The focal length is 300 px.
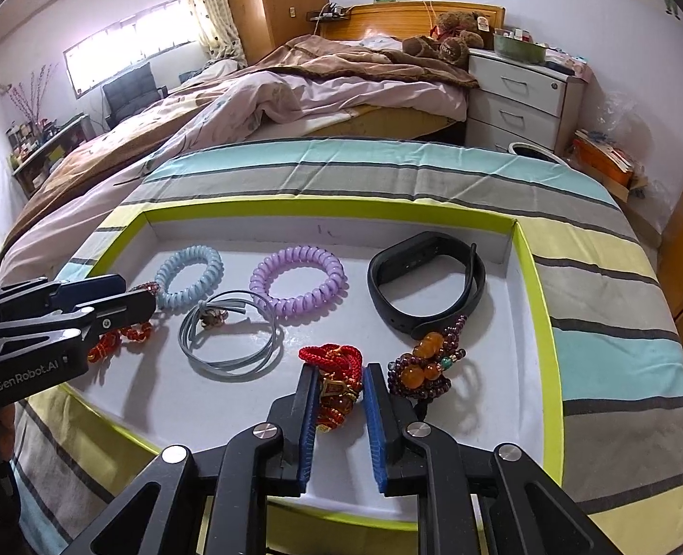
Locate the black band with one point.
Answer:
[426,284]

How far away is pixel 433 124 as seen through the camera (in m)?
0.970

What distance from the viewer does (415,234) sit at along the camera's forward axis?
0.560 feet

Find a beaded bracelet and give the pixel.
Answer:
(426, 366)

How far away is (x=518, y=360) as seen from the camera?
4.84 inches

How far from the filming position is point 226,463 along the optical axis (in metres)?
0.059

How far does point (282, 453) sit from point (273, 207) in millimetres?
152

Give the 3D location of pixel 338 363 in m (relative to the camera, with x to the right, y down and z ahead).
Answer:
(-0.001, 0.035, 0.120)

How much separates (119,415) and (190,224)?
146 mm

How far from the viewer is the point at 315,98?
0.749 meters

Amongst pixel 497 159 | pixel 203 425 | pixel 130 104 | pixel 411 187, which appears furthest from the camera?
pixel 130 104

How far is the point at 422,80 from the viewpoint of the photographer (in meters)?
0.870

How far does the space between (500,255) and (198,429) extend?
18.8 centimetres

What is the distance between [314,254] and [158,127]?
0.842 meters

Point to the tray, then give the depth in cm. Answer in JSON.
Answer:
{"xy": [543, 313], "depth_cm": 10.7}

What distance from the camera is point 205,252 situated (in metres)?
0.192

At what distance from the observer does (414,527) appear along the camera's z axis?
0.063 metres

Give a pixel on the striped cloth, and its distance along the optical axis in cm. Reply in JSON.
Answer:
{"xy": [390, 167], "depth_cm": 25.8}

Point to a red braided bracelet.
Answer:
(336, 381)

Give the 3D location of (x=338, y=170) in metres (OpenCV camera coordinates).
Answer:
(-0.003, -0.098, 0.263)

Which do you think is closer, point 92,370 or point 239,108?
point 92,370

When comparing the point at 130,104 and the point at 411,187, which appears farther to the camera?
the point at 130,104
